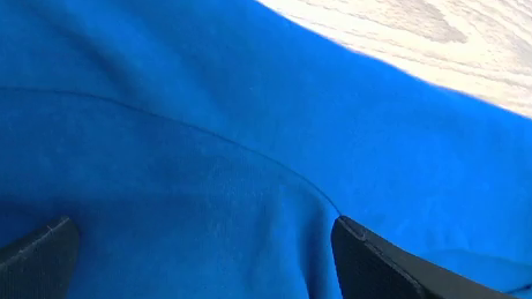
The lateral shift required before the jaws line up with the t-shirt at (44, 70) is 0.048 meters left.
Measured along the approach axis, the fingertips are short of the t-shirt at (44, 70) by 0.031 meters.
